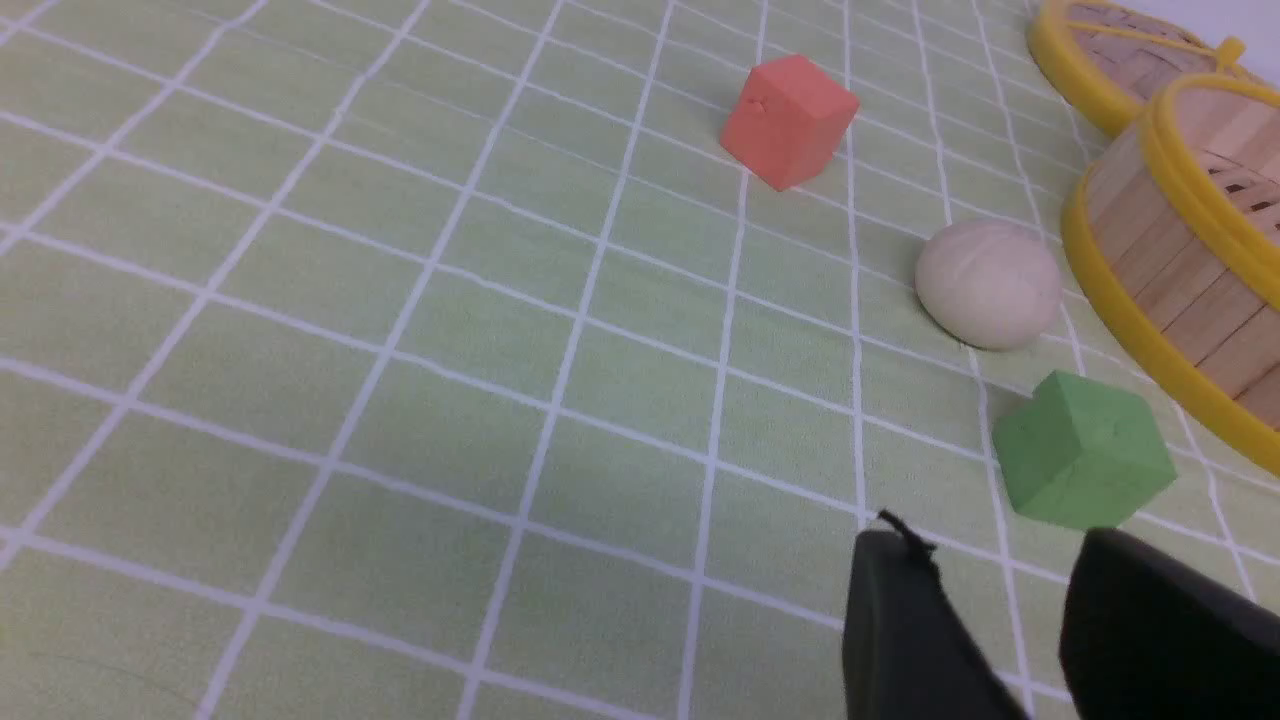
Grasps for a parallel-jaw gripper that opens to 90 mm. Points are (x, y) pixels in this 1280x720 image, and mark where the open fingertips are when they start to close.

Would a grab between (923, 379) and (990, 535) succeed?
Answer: No

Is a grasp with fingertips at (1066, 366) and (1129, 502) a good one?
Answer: No

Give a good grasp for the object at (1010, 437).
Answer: [[1031, 383], [1091, 567]]

